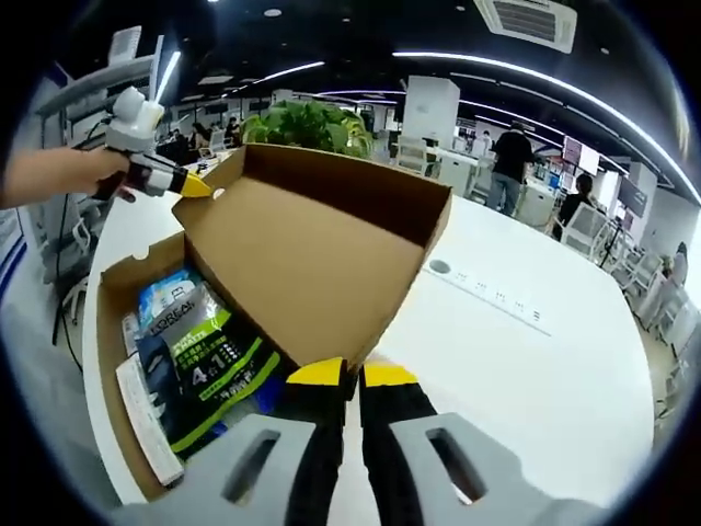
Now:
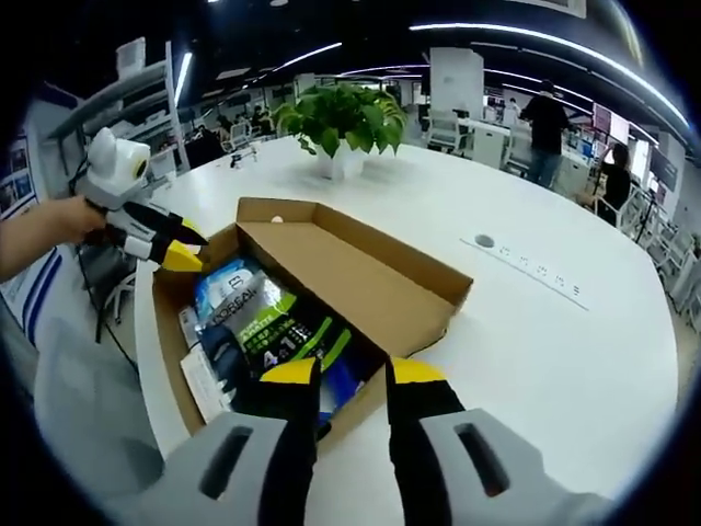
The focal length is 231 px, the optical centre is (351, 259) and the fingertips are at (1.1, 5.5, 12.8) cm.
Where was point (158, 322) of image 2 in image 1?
[98, 327]
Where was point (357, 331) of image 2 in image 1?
[285, 355]
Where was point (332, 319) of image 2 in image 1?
[262, 340]
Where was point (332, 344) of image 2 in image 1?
[260, 366]
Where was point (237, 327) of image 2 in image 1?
[172, 339]
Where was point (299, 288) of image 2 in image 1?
[232, 305]
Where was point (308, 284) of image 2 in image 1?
[241, 301]
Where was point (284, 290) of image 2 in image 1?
[220, 306]
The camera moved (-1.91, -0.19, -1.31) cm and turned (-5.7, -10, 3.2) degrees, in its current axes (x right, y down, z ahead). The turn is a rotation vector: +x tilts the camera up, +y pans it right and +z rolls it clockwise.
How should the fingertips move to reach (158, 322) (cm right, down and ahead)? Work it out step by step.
In image 1: (98, 327)
Lens distortion: too large to triangulate
Estimated depth ≈ 17.2 cm
Right of the camera ≈ -20.3 cm
Down from the camera ≈ 6.7 cm
Offset = (right, down, depth) − fingertips = (-20.3, 6.7, 17.2) − (1.1, 5.5, 12.8) = (-21.4, 1.2, 4.4) cm
Between the fingers? no
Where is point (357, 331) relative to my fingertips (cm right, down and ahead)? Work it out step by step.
In image 1: (285, 355)
Lens distortion: too large to triangulate
Estimated depth ≈ 16.7 cm
Right of the camera ≈ 0.5 cm
Down from the camera ≈ 5.4 cm
Offset = (right, down, depth) − fingertips = (0.5, 5.4, 16.7) − (1.1, 5.5, 12.8) = (-0.6, -0.1, 3.9) cm
Between the fingers? no
